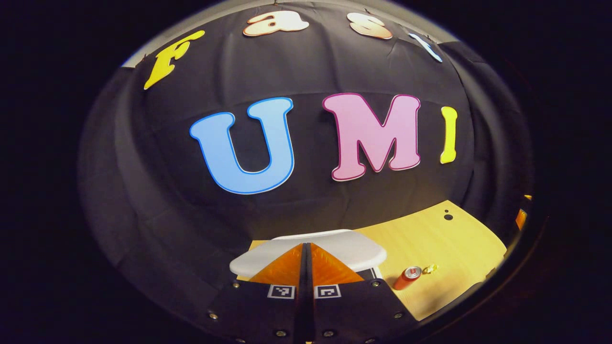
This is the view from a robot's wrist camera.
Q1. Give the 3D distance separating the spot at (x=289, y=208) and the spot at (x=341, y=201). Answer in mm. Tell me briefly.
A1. I get 191 millimetres.

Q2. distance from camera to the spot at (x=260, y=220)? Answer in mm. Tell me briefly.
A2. Somewhere near 556 millimetres.

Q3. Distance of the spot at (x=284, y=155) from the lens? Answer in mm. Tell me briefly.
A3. I'd estimate 442 millimetres.

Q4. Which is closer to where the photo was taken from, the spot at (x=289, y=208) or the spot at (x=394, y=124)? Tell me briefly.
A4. The spot at (x=394, y=124) is nearer the lens.

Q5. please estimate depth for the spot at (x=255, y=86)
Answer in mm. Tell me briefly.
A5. Maybe 350 millimetres.

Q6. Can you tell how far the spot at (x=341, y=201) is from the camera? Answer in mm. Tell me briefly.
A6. 535 millimetres or so.

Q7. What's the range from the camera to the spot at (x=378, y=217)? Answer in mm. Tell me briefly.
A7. Roughly 602 millimetres from the viewpoint.

